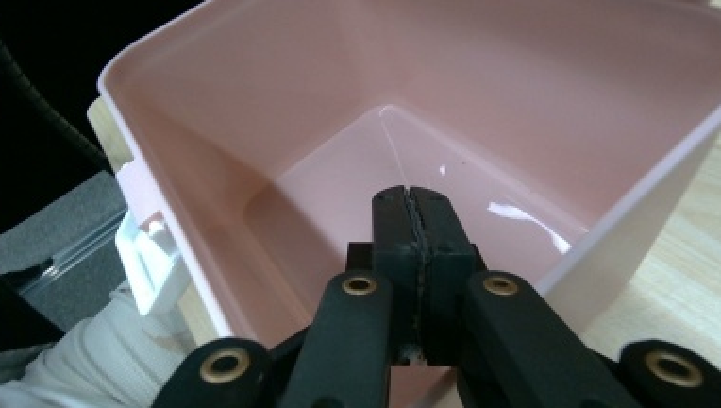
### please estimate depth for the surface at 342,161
29.4 cm

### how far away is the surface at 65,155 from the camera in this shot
104.9 cm

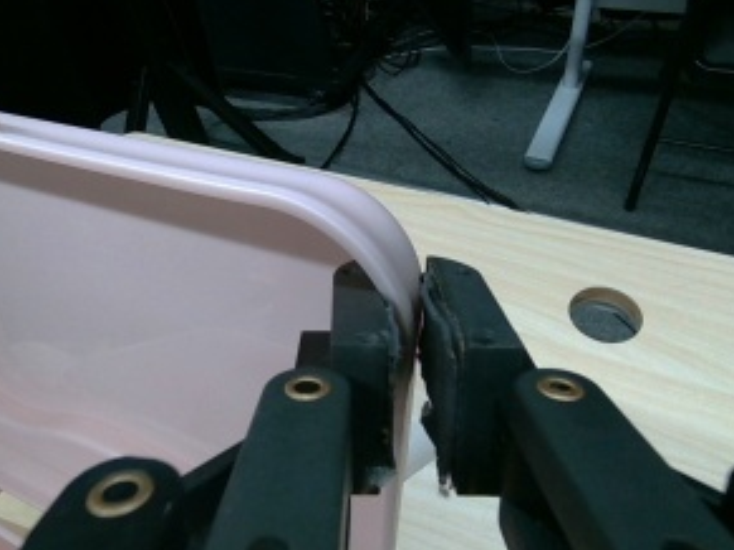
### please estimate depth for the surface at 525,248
44.7 cm

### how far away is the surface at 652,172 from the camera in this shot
138.6 cm

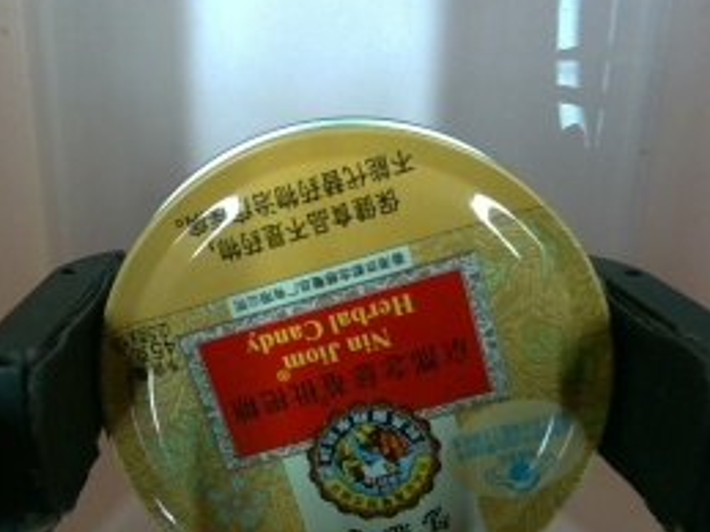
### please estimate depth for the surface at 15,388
5.7 cm

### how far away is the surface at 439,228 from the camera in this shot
6.7 cm

